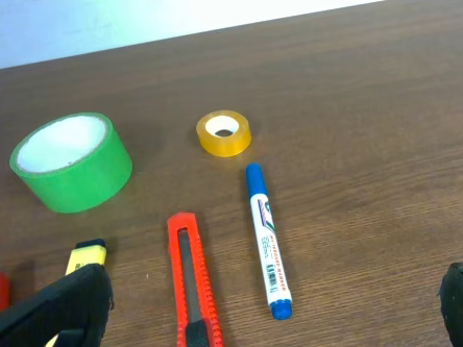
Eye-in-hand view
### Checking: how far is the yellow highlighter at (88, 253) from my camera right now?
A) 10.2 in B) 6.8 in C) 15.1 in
A)

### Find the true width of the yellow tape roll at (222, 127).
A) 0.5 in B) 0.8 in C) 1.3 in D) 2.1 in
D)

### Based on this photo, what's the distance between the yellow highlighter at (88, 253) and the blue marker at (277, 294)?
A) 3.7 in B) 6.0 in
B)

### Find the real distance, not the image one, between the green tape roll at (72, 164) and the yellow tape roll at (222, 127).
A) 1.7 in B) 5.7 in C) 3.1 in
B)

